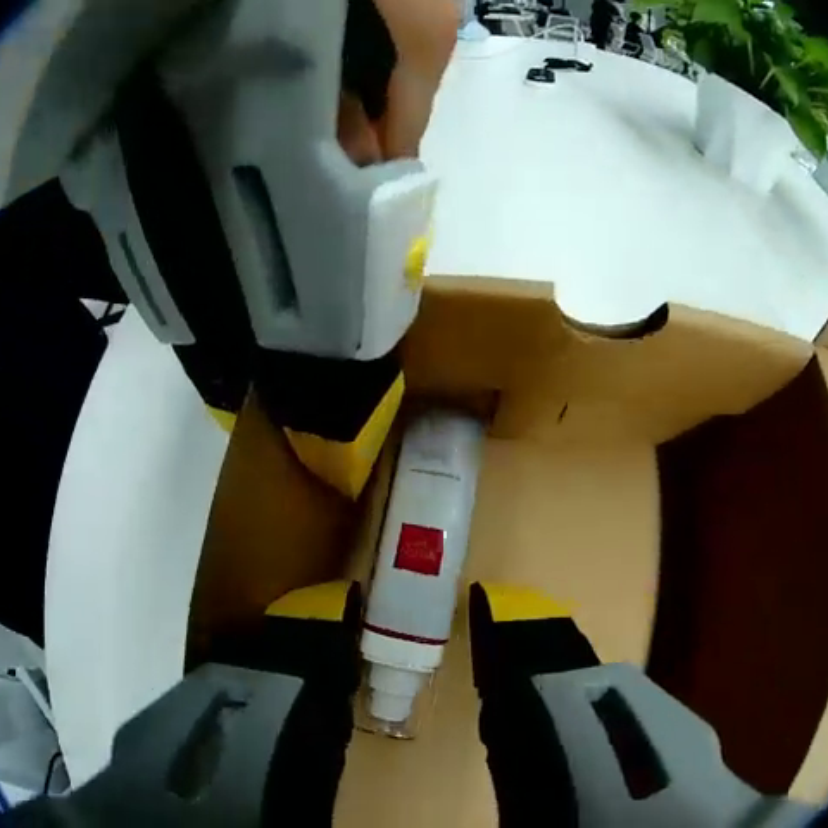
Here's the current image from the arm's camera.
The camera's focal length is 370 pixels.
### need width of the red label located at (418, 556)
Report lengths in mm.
14mm

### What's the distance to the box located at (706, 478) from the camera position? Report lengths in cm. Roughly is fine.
11cm

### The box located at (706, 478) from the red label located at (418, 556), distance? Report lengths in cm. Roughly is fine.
13cm

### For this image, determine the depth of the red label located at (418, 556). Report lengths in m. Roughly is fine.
0.11m

